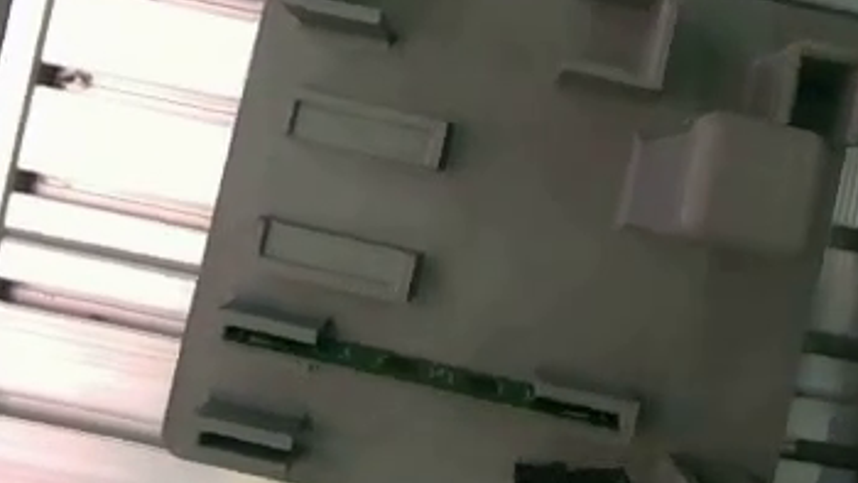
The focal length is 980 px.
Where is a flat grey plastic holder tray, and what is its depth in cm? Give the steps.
Position in the image: (466, 87)
Endpoints: (223, 169), (813, 305)
Size in the image = √((813 - 223)² + (305 - 169)²) = 605 px
Physical size ≈ 21.7 cm
Distance = focal length × physical size / size in the image = 980 × 21.7 / 605 = 35.2 cm
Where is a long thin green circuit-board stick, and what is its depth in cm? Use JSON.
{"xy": [427, 376], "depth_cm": 34.0}
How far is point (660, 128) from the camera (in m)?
0.349
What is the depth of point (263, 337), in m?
0.322
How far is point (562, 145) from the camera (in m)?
0.347
